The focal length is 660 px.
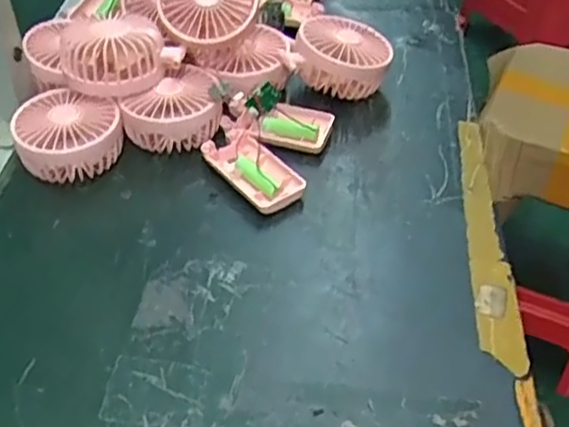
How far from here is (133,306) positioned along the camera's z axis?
1.496 feet

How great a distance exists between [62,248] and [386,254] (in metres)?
0.243

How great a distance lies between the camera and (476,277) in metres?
0.470

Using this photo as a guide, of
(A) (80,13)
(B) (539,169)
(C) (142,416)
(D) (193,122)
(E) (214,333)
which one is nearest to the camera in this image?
(C) (142,416)

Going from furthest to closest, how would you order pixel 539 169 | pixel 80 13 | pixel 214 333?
1. pixel 539 169
2. pixel 80 13
3. pixel 214 333

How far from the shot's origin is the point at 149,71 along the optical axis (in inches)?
21.48

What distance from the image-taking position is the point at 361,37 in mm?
613

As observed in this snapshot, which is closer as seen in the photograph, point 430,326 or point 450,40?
point 430,326

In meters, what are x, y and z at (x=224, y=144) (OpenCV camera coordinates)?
(-0.052, -0.059, 0.567)

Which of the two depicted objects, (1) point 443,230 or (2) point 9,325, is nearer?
(2) point 9,325

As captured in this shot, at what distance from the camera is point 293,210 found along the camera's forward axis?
0.519m

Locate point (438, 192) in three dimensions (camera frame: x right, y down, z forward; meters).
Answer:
(0.121, -0.017, 0.530)

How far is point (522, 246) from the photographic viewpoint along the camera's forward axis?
4.902ft

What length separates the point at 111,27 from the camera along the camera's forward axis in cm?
55.8

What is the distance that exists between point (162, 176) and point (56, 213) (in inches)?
3.53

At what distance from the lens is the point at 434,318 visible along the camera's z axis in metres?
0.449

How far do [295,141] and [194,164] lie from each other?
0.088 metres

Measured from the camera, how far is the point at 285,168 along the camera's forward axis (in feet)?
1.748

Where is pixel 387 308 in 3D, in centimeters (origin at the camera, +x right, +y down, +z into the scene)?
(7.0, 6.4, 45.1)

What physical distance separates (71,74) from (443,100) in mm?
331

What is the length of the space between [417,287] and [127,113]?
276 millimetres

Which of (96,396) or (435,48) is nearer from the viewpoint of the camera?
(96,396)

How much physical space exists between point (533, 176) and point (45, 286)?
76.5cm
